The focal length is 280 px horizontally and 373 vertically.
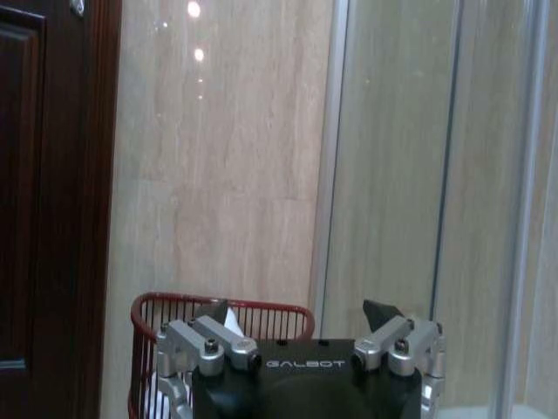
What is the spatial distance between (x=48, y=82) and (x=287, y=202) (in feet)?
2.041

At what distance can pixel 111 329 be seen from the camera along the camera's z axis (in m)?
0.645

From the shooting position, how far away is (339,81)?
27.62 inches

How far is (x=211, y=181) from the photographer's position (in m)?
0.682

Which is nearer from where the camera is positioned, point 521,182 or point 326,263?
point 521,182

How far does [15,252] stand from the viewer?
68.0 centimetres

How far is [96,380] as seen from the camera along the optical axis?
2.094 feet

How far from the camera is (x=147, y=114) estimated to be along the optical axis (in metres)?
0.643

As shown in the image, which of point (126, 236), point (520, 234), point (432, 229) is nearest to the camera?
point (520, 234)

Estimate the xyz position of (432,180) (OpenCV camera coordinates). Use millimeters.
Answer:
(202, -38, 398)

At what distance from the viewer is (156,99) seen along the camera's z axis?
645 millimetres

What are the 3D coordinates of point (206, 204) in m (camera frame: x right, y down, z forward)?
(-0.194, -0.021, 0.682)

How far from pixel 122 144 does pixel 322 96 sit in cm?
48.5

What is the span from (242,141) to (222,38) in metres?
0.188

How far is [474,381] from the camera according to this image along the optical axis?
13.37 inches

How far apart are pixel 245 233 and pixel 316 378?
1.948 ft

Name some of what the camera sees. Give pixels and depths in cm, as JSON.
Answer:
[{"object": "hamper", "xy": [174, 303], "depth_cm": 66.2}]

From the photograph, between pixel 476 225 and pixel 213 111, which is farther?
pixel 213 111
